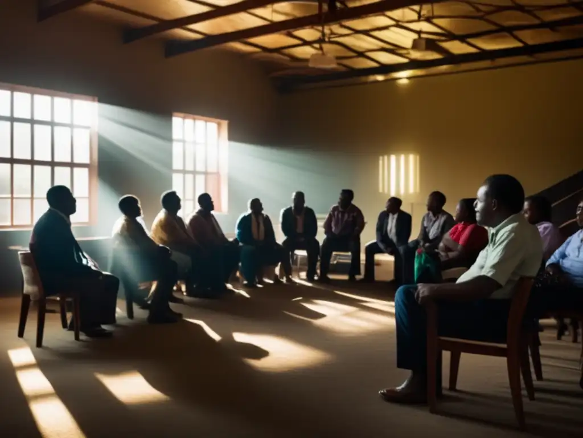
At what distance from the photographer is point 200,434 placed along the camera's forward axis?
8.74 feet

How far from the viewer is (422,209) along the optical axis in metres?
10.1

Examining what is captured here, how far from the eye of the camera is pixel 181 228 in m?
6.37

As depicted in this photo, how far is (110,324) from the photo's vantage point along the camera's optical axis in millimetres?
5051

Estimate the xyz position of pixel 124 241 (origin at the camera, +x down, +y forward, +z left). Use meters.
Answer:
(0.20, 5.32, 1.47)

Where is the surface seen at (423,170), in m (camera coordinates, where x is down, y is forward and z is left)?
(-0.81, 10.13, -2.22)

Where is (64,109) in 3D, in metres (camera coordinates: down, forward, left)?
(-1.40, 7.69, 2.89)

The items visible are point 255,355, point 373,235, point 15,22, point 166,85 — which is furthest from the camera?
point 373,235

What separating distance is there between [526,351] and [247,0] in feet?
17.2

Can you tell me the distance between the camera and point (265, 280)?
7.86 m

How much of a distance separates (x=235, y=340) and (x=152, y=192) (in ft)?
15.7

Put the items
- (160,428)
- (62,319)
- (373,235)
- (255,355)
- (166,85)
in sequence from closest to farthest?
(160,428)
(255,355)
(62,319)
(166,85)
(373,235)

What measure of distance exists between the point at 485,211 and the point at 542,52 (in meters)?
6.75

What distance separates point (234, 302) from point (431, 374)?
3568 millimetres

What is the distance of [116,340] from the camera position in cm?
450

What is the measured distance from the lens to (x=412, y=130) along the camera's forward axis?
33.4 ft

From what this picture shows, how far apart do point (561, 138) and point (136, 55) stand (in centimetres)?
633

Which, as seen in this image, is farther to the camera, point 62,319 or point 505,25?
point 505,25

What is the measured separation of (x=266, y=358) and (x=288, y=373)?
39cm

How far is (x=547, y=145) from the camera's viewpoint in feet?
29.9

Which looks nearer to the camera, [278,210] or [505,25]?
[505,25]

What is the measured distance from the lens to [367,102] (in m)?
10.6

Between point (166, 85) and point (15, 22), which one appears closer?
point (15, 22)
